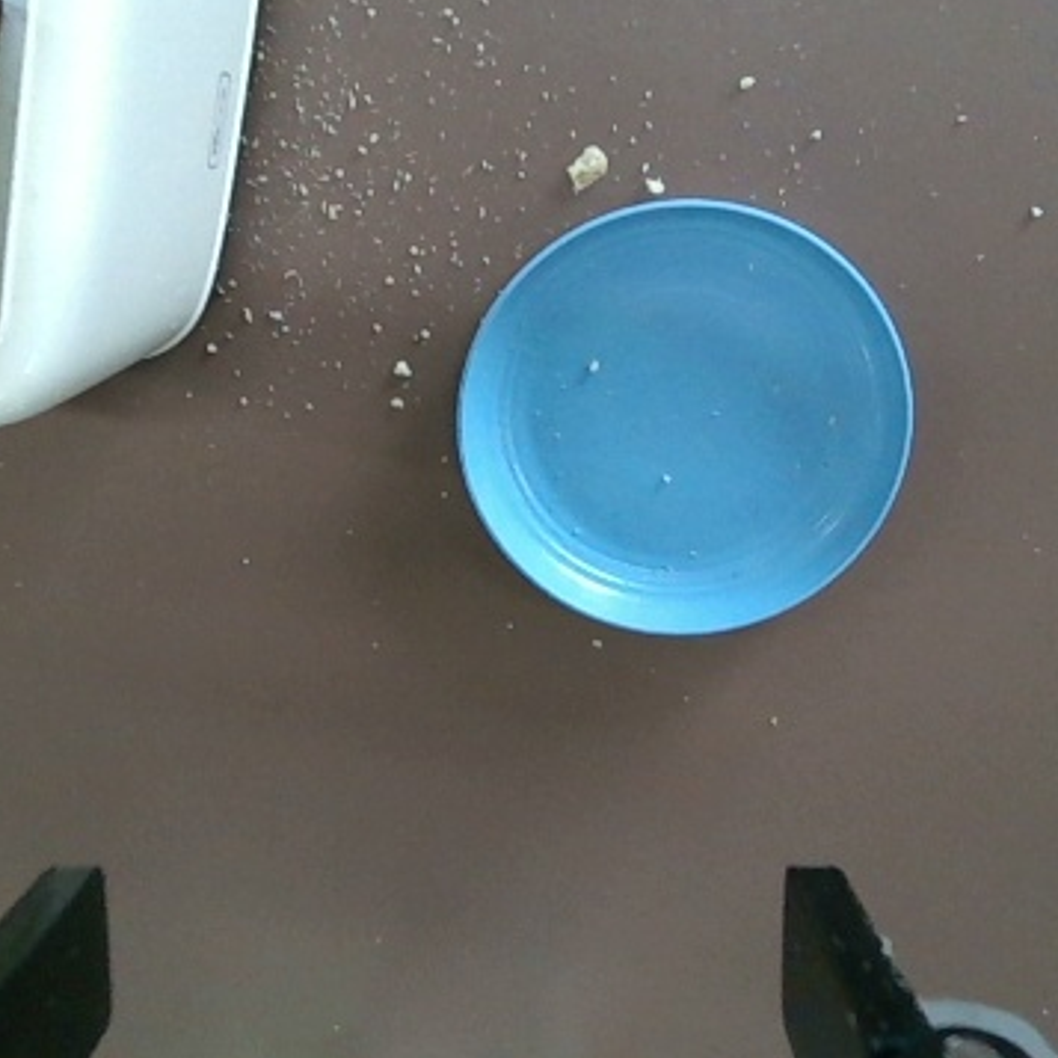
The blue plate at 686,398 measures 19.6 cm across.
